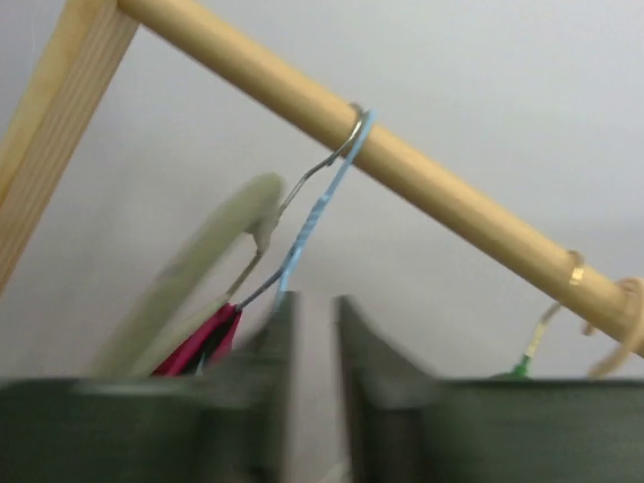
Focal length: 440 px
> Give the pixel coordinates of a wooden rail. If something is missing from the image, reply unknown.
<452, 212>
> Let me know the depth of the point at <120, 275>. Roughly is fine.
54 cm
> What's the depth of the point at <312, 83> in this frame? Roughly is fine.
27 cm
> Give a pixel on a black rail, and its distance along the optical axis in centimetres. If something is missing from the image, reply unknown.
unknown
